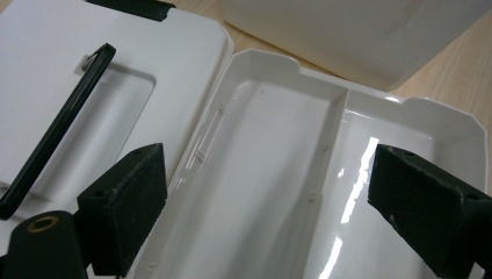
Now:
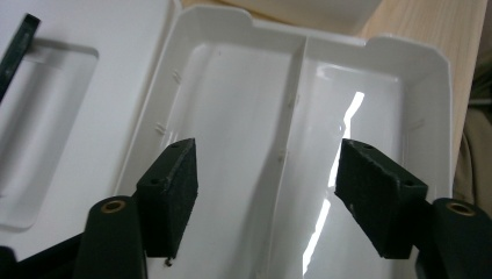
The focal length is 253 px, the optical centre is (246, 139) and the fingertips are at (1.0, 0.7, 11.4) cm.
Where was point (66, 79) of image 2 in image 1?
[123, 100]
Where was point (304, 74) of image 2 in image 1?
[341, 122]
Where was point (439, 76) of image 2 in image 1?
[474, 141]
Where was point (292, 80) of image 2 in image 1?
[329, 126]
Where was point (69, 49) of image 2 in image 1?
[129, 73]
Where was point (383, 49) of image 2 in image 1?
[419, 109]
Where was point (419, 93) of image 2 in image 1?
[452, 154]
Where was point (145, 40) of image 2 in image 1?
[200, 74]
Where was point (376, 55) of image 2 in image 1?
[412, 113]
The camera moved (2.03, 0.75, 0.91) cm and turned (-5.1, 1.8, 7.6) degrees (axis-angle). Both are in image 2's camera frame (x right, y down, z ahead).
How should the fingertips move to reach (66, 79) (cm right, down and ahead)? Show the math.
Match in image 1: (123, 100)
Lens distortion: small
Without the rotation = (123, 100) rotated by (5.1, -1.8, -7.6) degrees = (105, 94)
Shift in x = 105 − 66 = 39 px
Pixels from centre = 105 − 246 = -141 px
Depth = (focal length × move right − pixels from centre × move ahead) ÷ shift = (253 × 2.03 − (-141) × 0.91) ÷ 39 = (513.59 − (-128.31)) ÷ 39 = 641.9 ÷ 39 = 16.5 cm
Right of the camera ≈ -11.9 cm
Down from the camera ≈ -4.0 cm
Offset = (right, down, depth) − fingertips = (-11.9, -4.0, 16.5) − (1.0, 0.7, 11.4) = (-12.9, -4.7, 5.1) cm
Is that point where the fingertips would close? no
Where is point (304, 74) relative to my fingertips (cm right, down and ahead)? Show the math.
Match in image 1: (341, 122)
Lens distortion: small
Without the rotation = (341, 122) rotated by (5.1, -1.8, -7.6) degrees = (329, 88)
Shift in x = 329 − 304 = 25 px
Pixels from centre = 329 − 246 = 83 px
Depth = (focal length × move right − pixels from centre × move ahead) ÷ shift = (253 × 2.03 − 83 × 0.91) ÷ 25 = (513.59 − 75.53) ÷ 25 = 438.06 ÷ 25 = 17.5 cm
Right of the camera = (x − centre x) × depth ÷ focal length = (304 − 246) × 17.5 ÷ 253 = 4.0 cm
Down from the camera = (y − centre y) × depth ÷ focal length = (74 − 139) × 17.5 ÷ 253 = -4.5 cm
Offset = (right, down, depth) − fingertips = (4.0, -4.5, 17.5) − (1.0, 0.7, 11.4) = (3.0, -5.2, 6.1) cm
Is that point where the fingertips would close? no
